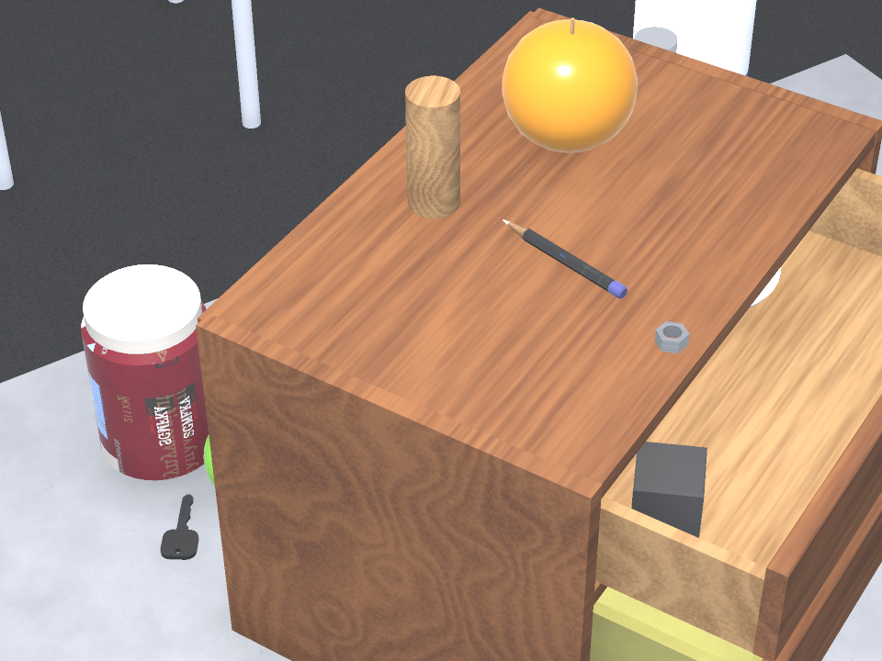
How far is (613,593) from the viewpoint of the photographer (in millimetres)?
1163

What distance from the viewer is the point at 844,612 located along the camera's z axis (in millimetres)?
1135

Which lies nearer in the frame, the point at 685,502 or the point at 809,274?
the point at 685,502

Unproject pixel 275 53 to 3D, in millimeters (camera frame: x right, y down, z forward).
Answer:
(-262, -438, 3103)

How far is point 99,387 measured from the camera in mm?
1321

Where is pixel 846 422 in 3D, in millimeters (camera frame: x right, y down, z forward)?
(238, 54, 1149)

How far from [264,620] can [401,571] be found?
6.03 inches

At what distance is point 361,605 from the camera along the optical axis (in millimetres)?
1168

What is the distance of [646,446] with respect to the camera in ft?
3.549

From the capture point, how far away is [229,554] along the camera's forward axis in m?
1.217

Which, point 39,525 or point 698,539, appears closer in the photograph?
point 698,539

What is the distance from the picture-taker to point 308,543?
1161mm

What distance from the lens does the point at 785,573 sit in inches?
38.36

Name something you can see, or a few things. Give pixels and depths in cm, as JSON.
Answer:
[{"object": "jar", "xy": [146, 371], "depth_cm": 129.3}, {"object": "nut", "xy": [674, 332], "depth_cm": 108.2}]

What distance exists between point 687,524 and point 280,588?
0.904 feet

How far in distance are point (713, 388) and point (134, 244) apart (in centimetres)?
169.2

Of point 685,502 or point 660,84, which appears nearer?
point 685,502

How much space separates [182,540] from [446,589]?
277 mm
